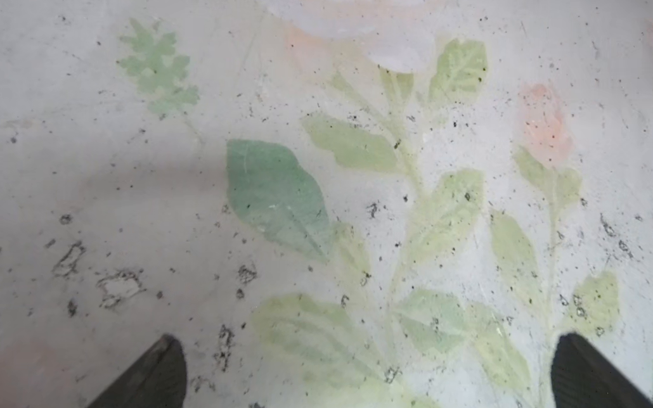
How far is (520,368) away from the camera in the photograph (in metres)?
0.200

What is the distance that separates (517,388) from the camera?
19.8cm

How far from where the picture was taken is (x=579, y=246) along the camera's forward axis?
0.227 metres

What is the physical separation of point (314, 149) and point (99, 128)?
74mm

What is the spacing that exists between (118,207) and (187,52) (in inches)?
2.21

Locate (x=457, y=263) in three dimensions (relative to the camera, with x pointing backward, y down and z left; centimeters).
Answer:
(-19.4, 2.4, -5.9)

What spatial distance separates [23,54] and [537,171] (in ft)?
0.746

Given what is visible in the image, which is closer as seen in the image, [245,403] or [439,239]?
[245,403]

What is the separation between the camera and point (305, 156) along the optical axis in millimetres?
172

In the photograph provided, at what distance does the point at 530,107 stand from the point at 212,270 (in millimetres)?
184

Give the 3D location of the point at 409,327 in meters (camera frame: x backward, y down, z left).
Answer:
(-0.181, 0.045, -0.035)

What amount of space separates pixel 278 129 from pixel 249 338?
0.070m

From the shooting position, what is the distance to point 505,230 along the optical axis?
0.207 m

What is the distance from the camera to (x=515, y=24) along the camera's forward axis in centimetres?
23.4

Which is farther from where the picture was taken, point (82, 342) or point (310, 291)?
point (310, 291)

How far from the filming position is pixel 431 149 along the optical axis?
7.72 inches

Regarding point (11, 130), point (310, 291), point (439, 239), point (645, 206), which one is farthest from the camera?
point (645, 206)

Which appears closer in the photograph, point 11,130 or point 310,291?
point 11,130

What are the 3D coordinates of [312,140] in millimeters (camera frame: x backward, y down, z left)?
(-174, -25, 5)

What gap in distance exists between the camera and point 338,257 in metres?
0.173

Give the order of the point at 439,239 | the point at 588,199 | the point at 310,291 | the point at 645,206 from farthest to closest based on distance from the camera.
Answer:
the point at 645,206
the point at 588,199
the point at 439,239
the point at 310,291

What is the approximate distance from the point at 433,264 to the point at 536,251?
65 mm

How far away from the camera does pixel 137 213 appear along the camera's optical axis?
14.8 cm
